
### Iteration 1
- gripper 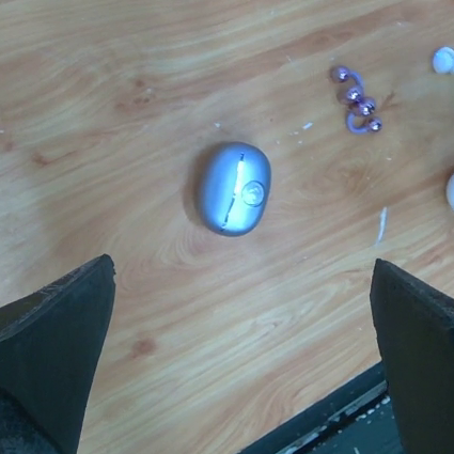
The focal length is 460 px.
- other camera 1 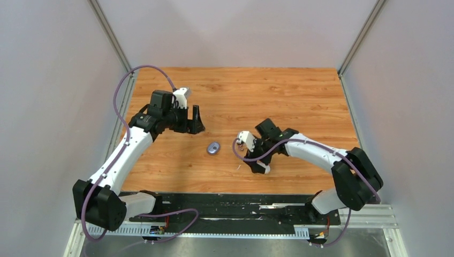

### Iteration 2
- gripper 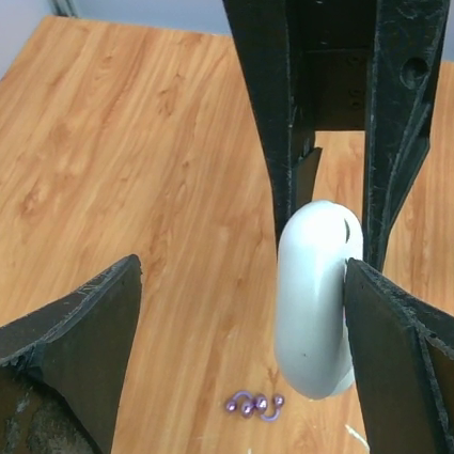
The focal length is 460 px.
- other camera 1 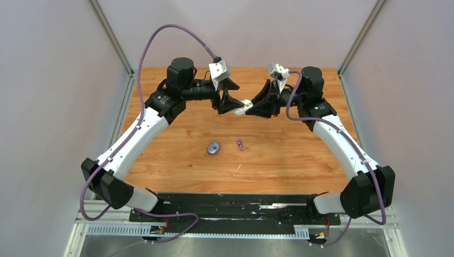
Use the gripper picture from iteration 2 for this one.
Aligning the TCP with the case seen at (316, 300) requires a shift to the right.
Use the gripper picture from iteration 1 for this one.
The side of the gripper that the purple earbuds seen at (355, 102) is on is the right.
